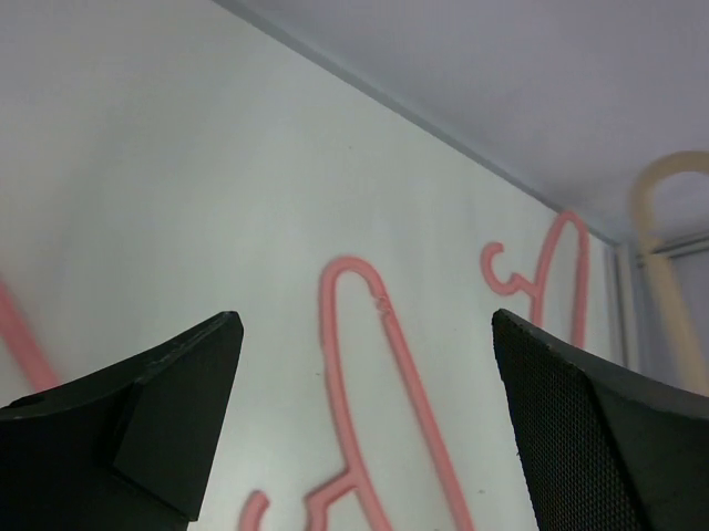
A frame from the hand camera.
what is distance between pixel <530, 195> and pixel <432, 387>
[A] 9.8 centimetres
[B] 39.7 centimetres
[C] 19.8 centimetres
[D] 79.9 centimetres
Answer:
B
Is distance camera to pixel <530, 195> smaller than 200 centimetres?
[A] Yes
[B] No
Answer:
A
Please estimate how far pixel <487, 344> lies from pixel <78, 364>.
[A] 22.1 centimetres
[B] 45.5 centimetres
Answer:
B
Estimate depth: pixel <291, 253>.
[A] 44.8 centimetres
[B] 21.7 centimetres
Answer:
A
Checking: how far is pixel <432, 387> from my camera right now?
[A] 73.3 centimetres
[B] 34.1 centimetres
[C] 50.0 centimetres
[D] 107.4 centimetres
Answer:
C
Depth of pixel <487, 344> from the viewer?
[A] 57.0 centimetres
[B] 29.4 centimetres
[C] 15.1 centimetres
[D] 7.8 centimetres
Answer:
A
